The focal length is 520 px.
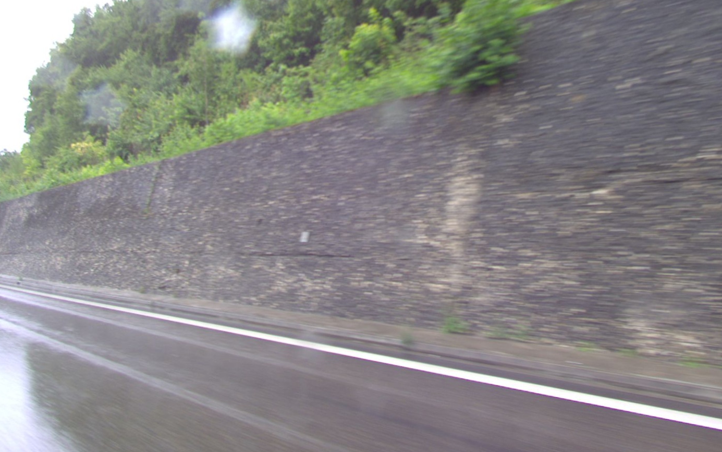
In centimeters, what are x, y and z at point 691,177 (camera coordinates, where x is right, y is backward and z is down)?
(397, -630, -57)

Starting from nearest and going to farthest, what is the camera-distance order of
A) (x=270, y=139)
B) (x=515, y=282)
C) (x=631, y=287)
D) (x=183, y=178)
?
(x=631, y=287) → (x=515, y=282) → (x=270, y=139) → (x=183, y=178)

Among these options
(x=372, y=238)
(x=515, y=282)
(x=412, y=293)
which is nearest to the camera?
(x=515, y=282)

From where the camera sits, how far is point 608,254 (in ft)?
21.8

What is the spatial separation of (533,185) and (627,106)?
157cm

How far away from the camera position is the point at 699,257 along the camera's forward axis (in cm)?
599

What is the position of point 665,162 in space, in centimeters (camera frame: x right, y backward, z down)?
(381, -656, -77)

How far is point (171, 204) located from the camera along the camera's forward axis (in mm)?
15387

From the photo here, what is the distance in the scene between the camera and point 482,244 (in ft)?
26.1

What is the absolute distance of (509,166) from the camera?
26.4 feet

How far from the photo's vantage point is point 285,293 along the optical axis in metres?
10.7

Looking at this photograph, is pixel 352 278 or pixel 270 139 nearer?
pixel 352 278

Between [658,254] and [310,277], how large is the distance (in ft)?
20.0

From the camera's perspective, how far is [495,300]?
7.49 m

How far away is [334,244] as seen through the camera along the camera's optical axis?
1011 centimetres

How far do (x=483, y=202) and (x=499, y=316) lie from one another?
1.83 meters

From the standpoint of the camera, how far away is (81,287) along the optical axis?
720 inches

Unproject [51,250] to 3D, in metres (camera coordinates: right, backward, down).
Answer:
(-13.18, -21.97, 1.02)

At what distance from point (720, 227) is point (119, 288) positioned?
51.0ft

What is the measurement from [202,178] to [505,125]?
911 centimetres

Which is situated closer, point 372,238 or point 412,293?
point 412,293

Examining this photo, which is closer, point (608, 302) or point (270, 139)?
point (608, 302)

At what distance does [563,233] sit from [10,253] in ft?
92.6
